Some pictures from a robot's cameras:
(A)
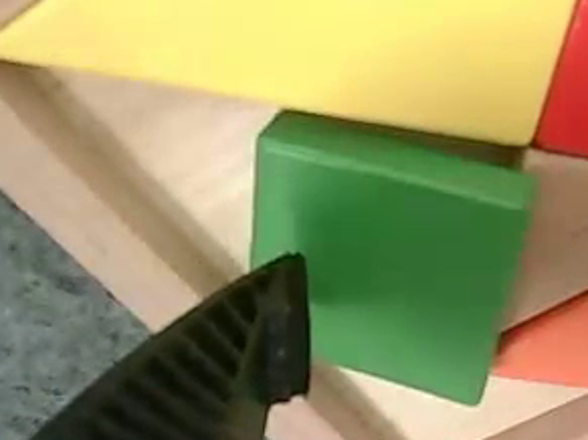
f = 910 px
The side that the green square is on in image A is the right.
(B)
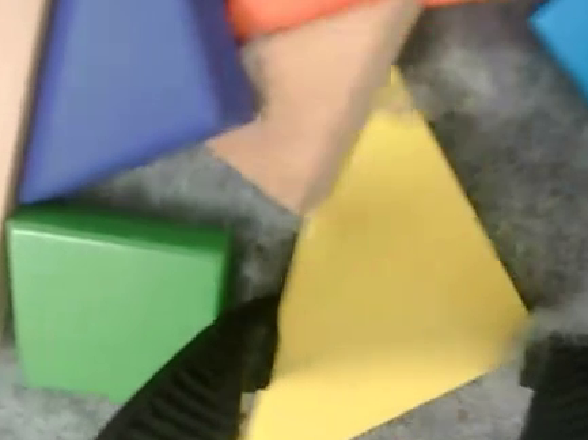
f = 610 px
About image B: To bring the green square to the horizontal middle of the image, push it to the right.
